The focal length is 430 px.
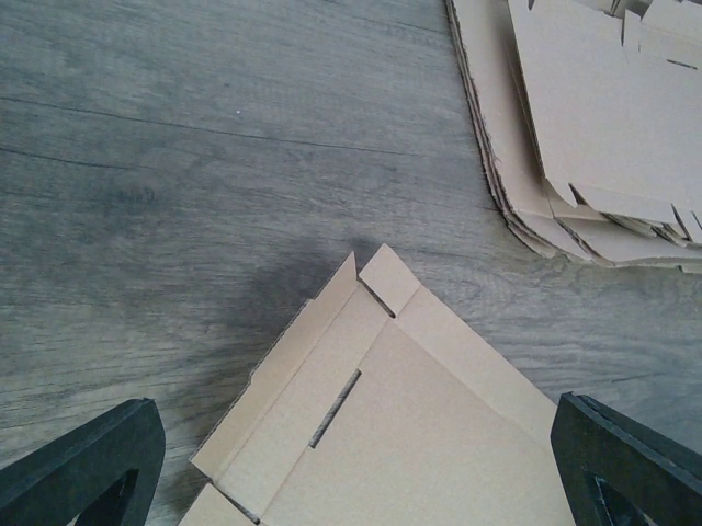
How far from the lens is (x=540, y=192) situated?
0.362 m

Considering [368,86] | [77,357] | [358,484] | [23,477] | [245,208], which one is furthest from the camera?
[368,86]

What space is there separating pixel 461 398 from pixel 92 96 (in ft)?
0.921

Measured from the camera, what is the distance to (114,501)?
0.264 feet

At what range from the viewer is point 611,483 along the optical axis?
0.075 meters

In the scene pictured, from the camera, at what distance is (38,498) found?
0.198 ft

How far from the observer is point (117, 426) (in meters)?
0.079

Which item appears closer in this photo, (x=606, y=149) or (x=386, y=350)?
(x=386, y=350)

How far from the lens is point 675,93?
1.539ft

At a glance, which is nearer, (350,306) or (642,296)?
(350,306)

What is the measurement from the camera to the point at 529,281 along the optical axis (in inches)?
13.25

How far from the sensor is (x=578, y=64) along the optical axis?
41.7 centimetres

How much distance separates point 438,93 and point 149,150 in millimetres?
237

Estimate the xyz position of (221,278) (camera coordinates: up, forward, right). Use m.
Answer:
(-0.007, 0.233, -0.073)

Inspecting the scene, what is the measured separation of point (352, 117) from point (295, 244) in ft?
0.374

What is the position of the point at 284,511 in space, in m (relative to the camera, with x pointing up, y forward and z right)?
(-0.121, 0.210, -0.035)

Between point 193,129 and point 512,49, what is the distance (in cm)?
32.1
